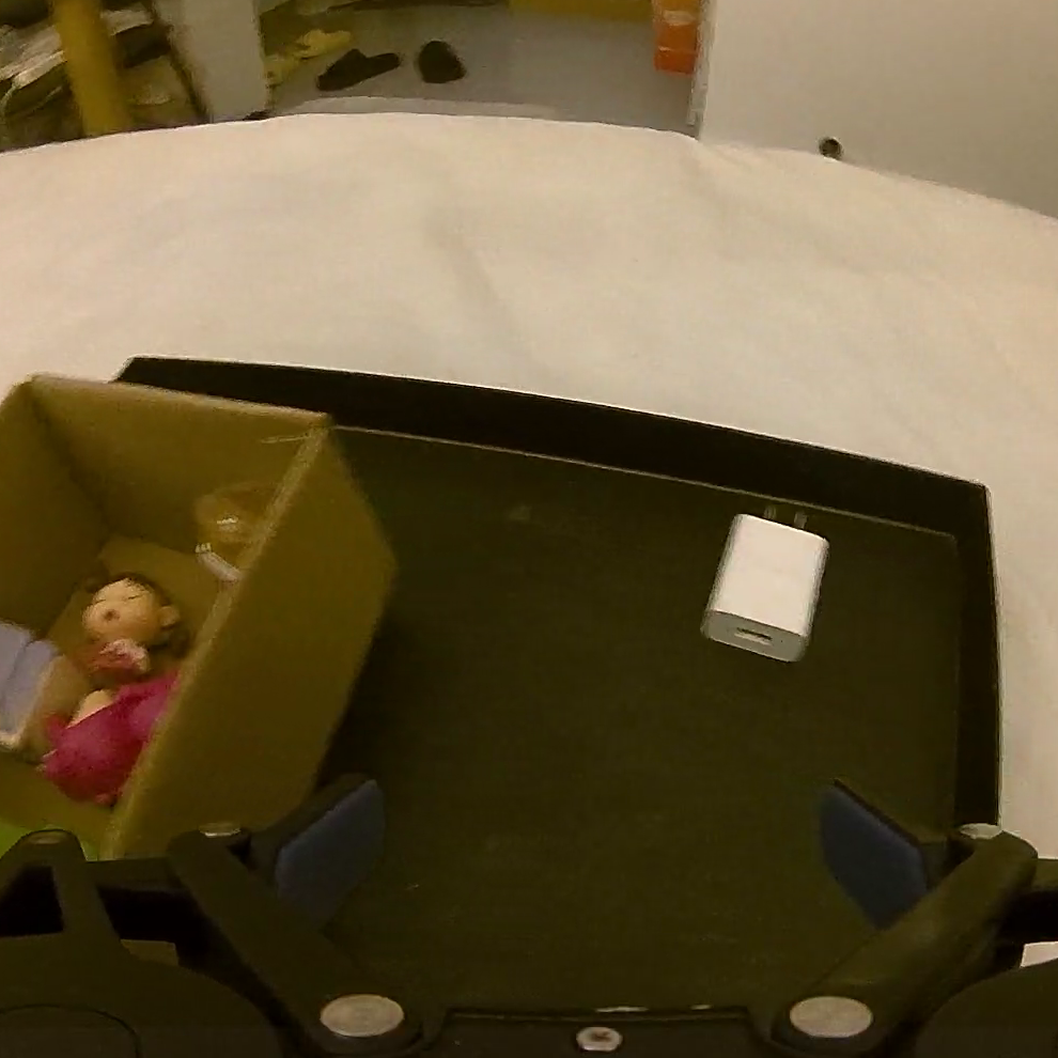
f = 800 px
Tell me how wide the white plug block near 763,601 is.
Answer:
36 millimeters
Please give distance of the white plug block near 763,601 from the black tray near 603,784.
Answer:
84 millimeters
